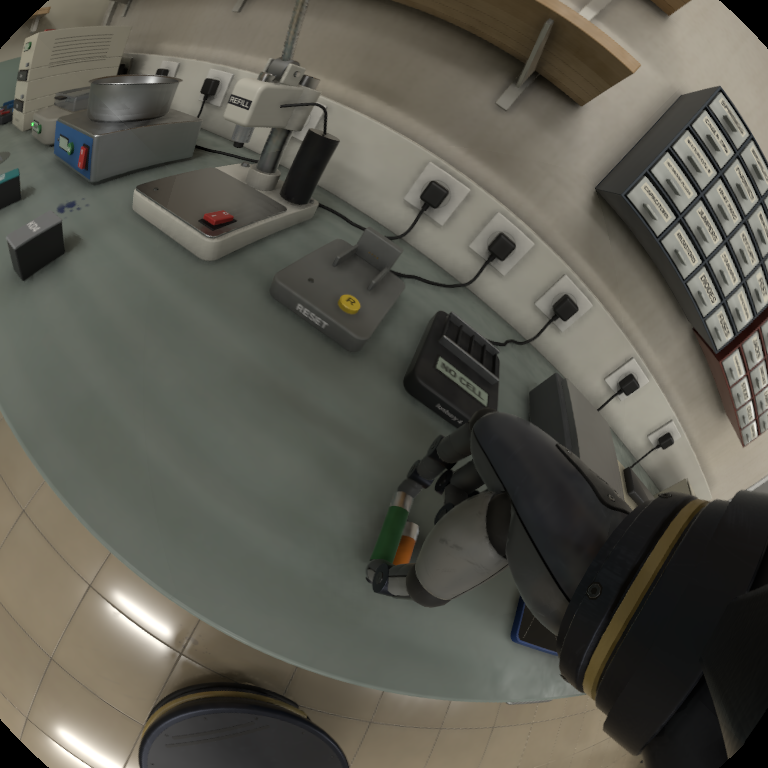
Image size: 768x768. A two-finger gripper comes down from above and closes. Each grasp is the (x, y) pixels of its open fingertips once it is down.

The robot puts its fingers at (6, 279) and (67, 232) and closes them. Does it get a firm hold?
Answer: Yes

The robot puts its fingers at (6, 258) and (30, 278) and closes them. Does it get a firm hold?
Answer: Yes

